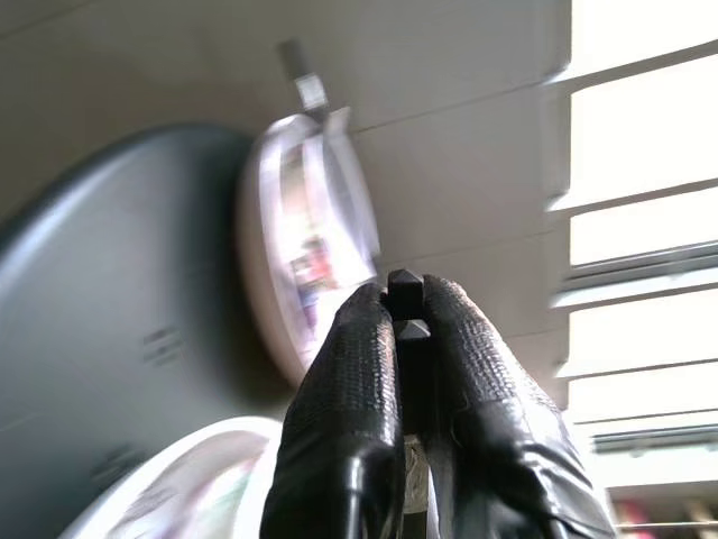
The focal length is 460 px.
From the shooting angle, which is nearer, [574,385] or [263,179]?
[263,179]

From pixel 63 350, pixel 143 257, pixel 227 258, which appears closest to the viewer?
pixel 63 350

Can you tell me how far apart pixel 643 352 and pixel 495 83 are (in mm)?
728

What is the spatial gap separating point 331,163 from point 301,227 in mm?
54

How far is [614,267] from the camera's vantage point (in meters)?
0.778

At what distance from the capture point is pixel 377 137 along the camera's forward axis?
0.483 m

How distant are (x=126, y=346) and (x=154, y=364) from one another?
16 millimetres

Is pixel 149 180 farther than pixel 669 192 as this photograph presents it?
No

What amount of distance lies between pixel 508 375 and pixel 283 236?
0.224 meters

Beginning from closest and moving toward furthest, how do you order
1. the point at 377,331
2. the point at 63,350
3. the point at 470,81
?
the point at 377,331 < the point at 63,350 < the point at 470,81

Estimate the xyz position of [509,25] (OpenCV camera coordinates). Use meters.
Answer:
(0.139, -0.218, 0.413)

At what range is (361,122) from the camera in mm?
471

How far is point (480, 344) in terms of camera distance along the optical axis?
67 millimetres

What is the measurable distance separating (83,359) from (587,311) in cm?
85.8

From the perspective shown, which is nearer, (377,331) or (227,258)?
(377,331)

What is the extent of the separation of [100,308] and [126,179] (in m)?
0.061

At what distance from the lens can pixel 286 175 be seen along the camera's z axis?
28.0cm

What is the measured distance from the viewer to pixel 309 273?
0.961 feet

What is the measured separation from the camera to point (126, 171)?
0.633 ft

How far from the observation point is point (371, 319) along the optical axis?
0.247ft

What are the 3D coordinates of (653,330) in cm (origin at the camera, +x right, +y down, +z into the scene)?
(57.0, 13.0, 86.9)

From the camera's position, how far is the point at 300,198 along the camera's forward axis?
28.9cm

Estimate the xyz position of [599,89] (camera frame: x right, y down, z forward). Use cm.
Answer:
(28.6, -20.6, 53.4)
